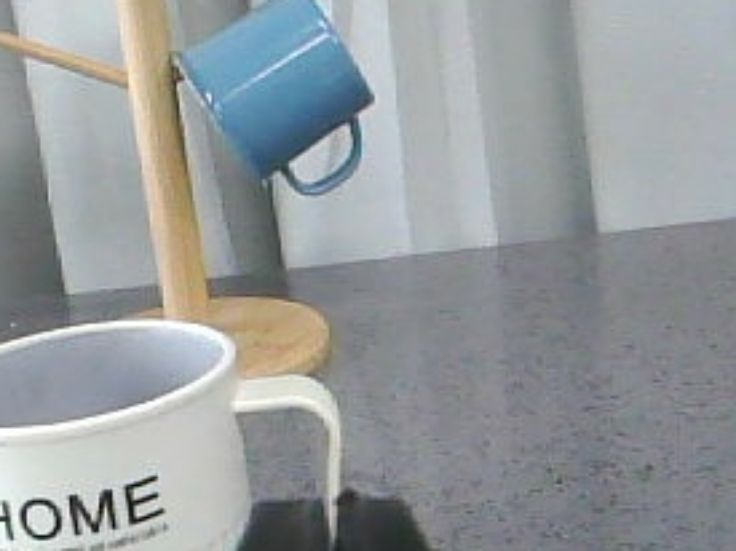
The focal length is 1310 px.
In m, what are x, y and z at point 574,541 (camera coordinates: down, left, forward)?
(0.085, -0.066, 0.425)

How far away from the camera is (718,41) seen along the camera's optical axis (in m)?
0.740

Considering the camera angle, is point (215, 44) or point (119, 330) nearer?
point (119, 330)

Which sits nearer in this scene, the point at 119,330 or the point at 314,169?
the point at 119,330

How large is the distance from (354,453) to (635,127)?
1.086 ft

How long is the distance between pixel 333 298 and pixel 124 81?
0.558 feet

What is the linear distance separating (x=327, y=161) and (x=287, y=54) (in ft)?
0.393

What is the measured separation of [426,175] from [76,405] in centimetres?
40.9

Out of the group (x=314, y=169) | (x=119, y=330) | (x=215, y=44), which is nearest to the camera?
(x=119, y=330)

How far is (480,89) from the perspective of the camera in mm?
752

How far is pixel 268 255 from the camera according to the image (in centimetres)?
78.7

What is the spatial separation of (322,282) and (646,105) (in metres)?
0.209

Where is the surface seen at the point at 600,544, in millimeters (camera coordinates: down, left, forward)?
(85, -74, 421)

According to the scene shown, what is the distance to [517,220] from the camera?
0.779 meters

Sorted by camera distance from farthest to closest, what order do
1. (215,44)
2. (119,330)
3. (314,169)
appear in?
(314,169) > (215,44) > (119,330)

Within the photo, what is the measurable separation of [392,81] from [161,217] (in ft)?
0.602

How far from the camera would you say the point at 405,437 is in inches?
20.44

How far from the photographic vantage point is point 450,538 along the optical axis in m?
0.435

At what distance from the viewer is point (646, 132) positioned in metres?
0.757

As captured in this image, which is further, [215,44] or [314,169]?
[314,169]

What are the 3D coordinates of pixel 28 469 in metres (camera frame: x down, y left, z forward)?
(0.045, 0.079, 0.303)

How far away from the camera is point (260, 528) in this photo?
4.14 inches

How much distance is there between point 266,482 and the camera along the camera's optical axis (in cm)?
49.3
